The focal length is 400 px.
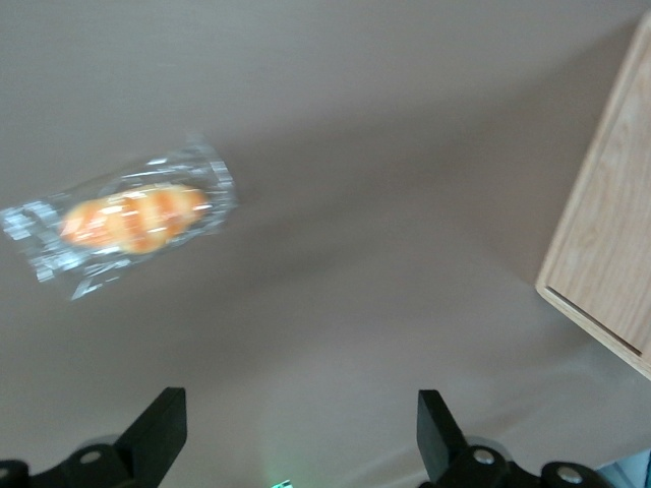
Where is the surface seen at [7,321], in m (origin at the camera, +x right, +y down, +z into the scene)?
(-0.348, 0.079, 0.425)

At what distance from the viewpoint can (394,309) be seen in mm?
521

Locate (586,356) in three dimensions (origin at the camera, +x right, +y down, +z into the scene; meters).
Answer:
(0.421, 0.175, 0.640)

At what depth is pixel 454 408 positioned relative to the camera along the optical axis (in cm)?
62.7

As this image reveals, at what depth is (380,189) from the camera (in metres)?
0.443

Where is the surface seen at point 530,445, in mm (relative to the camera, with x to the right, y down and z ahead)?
(370, 360, 717)

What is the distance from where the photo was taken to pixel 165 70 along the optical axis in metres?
0.352

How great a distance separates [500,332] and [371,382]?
20.4cm

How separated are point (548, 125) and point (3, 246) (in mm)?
595

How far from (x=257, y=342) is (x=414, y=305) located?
21.0 cm

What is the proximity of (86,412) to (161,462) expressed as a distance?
1.528 feet

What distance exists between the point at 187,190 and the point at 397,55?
0.809 feet

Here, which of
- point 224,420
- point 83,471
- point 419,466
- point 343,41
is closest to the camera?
point 83,471

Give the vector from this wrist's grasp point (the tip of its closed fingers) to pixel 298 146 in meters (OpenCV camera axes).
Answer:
(-0.018, -0.157, 0.240)

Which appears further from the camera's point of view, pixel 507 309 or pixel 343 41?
pixel 507 309

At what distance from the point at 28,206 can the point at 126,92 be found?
0.147 meters

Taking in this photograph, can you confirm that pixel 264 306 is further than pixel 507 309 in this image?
No

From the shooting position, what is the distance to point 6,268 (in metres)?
0.401

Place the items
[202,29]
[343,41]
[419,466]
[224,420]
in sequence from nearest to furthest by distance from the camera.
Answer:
1. [202,29]
2. [343,41]
3. [224,420]
4. [419,466]

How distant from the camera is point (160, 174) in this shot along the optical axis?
0.387m

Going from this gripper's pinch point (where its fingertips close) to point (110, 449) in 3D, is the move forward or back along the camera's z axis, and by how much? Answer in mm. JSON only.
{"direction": "back", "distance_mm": 58}

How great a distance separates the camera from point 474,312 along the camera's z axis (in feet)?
1.809

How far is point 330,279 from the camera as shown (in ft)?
1.579

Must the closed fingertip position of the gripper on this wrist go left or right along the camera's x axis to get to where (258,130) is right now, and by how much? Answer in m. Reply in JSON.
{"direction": "left", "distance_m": 0.056}

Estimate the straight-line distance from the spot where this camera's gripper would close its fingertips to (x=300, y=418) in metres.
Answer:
0.451

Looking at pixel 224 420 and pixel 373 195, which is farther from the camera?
pixel 224 420

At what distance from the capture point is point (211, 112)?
374mm
